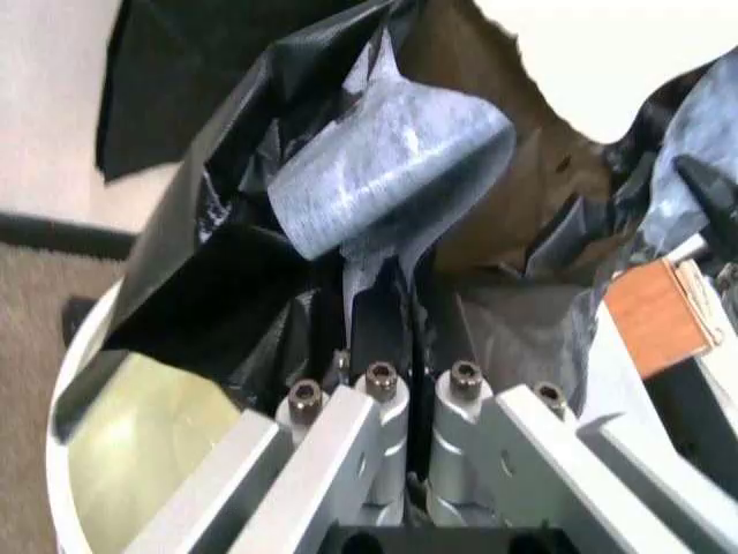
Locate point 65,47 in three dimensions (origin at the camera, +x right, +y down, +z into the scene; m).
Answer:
(-0.298, -0.169, 0.359)

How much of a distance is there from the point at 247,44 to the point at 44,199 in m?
0.322

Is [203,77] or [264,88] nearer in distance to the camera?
[264,88]

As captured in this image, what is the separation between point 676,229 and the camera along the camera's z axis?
0.240 m

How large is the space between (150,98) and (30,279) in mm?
304

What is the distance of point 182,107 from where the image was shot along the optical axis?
397mm

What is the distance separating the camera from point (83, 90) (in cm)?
39.3

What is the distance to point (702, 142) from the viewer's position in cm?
23.1

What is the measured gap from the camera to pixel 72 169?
17.88 inches

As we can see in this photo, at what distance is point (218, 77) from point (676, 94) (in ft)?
1.305

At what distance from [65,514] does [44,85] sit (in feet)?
1.063

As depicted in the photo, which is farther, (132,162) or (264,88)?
(132,162)

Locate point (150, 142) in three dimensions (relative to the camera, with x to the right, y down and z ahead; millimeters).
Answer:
(-238, -111, 401)

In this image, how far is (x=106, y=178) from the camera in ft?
1.281

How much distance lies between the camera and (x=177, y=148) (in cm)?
43.0

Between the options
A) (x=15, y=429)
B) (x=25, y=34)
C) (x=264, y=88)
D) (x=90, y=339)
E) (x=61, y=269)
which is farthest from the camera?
(x=61, y=269)

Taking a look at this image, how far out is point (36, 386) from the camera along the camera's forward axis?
456mm

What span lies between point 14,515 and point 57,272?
235 millimetres

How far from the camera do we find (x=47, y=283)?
1.656 feet

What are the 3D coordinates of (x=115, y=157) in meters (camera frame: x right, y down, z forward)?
(-0.264, -0.095, 0.382)

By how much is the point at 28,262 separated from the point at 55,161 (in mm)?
139

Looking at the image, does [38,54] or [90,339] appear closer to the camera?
[90,339]

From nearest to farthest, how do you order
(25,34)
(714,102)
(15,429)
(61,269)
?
(714,102) < (25,34) < (15,429) < (61,269)
